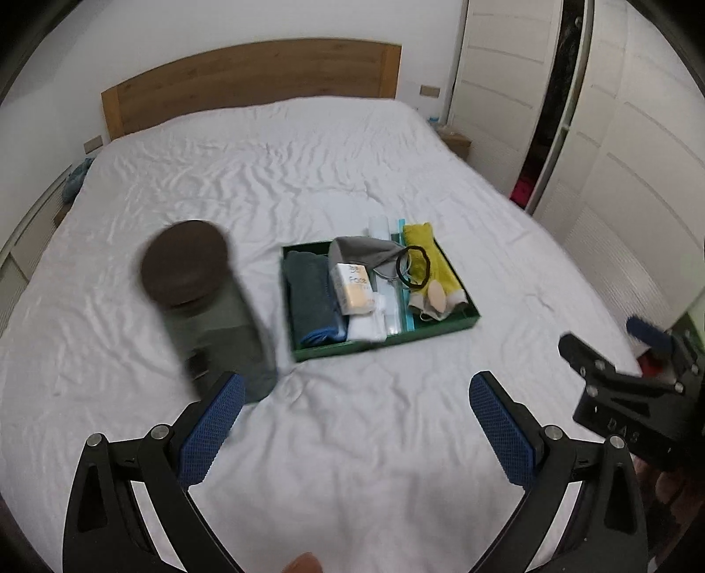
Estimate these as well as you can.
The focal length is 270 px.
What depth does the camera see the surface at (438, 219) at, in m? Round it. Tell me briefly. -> Around 0.59 m.
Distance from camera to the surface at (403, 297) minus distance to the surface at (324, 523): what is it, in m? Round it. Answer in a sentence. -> The surface at (403, 297) is 0.20 m farther back.
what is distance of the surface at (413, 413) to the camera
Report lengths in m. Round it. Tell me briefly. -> Approximately 0.32 m.
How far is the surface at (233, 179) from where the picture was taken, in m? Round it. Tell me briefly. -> Approximately 0.67 m.
